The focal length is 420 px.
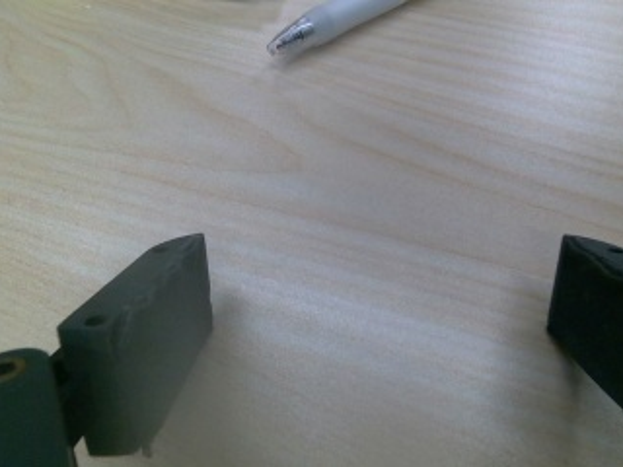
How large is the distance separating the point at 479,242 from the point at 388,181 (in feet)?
0.100

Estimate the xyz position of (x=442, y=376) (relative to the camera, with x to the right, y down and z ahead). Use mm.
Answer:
(30, 33, 95)

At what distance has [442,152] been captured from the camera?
0.125 meters

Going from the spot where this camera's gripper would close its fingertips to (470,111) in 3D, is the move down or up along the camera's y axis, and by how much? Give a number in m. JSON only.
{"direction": "up", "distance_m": 0.045}

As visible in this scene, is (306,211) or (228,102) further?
(228,102)

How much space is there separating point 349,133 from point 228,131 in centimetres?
3.7

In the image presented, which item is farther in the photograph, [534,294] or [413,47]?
[413,47]

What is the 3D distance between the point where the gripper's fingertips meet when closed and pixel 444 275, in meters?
0.018

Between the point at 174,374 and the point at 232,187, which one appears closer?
the point at 174,374

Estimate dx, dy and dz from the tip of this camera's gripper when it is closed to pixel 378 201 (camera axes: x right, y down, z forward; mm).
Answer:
(2, -15, 7)

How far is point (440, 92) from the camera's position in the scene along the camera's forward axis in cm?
13.6

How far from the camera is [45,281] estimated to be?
0.372 feet

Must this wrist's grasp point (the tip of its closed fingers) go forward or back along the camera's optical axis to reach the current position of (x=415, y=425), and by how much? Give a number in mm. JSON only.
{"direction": "back", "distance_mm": 20}

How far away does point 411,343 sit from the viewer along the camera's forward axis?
99mm

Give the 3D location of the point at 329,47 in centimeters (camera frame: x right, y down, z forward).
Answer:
(0.7, -6.6, 14.9)

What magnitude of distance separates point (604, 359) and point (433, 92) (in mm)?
96

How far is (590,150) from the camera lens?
121 millimetres

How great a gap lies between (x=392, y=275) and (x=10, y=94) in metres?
0.138

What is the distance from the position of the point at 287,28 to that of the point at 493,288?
0.106 metres

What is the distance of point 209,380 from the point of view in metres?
0.099

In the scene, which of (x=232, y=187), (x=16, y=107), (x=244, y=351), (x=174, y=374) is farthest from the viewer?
(x=16, y=107)

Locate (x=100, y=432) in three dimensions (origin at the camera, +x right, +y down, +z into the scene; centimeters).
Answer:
(-3.1, 2.9, 6.4)

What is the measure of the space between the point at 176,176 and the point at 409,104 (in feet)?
0.249

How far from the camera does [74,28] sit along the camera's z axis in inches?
6.38

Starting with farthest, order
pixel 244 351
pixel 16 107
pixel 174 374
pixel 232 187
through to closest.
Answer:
pixel 16 107
pixel 232 187
pixel 244 351
pixel 174 374

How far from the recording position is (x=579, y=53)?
0.463 feet

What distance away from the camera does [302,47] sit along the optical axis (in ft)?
0.469
